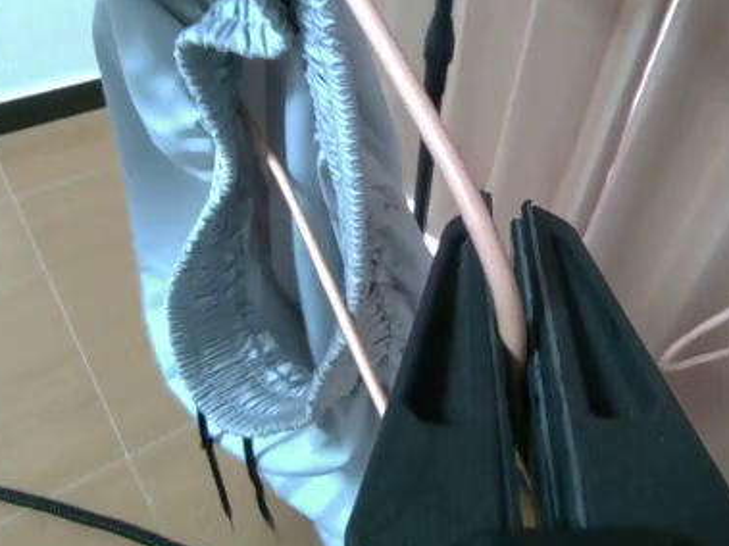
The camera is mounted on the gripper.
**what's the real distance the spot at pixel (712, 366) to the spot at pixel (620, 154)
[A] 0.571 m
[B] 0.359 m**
[B] 0.359 m

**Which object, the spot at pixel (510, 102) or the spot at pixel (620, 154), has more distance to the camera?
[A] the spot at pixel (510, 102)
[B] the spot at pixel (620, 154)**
[A] the spot at pixel (510, 102)

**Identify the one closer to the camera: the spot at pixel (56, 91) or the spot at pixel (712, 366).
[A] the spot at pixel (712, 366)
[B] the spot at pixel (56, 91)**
[A] the spot at pixel (712, 366)

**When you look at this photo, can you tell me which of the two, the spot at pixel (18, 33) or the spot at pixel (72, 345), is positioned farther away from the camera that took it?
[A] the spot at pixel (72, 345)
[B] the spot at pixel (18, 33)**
[B] the spot at pixel (18, 33)

